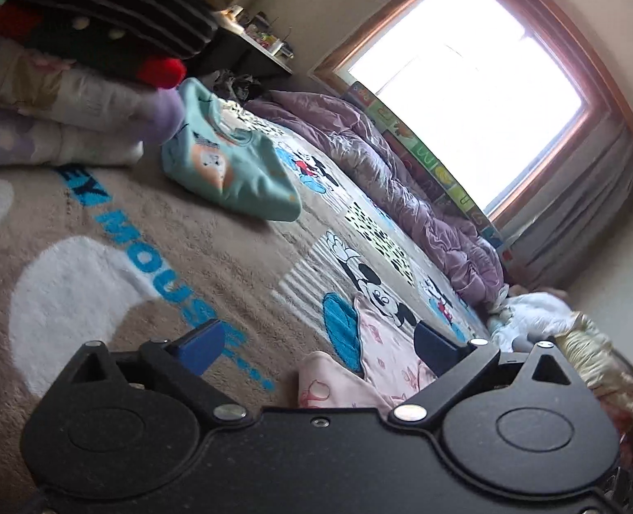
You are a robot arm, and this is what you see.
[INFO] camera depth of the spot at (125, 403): 56mm.
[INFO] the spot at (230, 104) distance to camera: 805mm.
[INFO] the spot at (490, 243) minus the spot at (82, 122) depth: 1542mm.
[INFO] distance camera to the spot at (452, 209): 1712mm.
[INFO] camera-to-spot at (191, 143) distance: 303mm.
